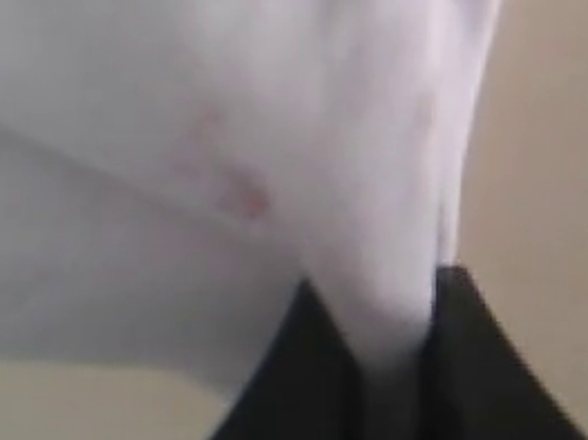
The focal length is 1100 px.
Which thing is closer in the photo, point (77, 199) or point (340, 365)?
point (340, 365)

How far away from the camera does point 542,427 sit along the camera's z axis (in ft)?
0.287

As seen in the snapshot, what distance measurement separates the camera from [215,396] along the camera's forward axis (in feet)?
0.510

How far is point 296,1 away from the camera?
0.116 meters

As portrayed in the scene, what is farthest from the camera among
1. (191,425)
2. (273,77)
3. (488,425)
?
(191,425)

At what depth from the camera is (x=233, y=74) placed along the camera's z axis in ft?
0.397

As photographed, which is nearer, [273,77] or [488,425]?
[488,425]

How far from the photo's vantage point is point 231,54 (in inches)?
4.74

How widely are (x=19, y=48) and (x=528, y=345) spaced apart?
0.238 feet

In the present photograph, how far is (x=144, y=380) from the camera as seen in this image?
15.7 centimetres

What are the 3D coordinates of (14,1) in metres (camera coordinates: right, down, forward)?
(-0.031, -0.024, 0.124)

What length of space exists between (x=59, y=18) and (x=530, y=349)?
0.234ft

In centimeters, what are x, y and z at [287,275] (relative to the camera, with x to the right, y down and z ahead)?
(-0.1, 0.7, 13.7)

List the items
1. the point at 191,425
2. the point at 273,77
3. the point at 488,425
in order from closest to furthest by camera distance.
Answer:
1. the point at 488,425
2. the point at 273,77
3. the point at 191,425

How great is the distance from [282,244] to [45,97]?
32mm

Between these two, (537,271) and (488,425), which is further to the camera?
(537,271)

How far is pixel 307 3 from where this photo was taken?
0.116 meters

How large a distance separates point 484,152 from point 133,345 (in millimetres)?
54

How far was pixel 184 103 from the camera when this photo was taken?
125mm

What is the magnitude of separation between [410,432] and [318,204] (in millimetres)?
28

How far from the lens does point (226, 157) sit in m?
0.127

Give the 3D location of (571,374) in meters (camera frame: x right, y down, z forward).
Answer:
(0.036, 0.020, 0.144)

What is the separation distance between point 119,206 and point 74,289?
15mm
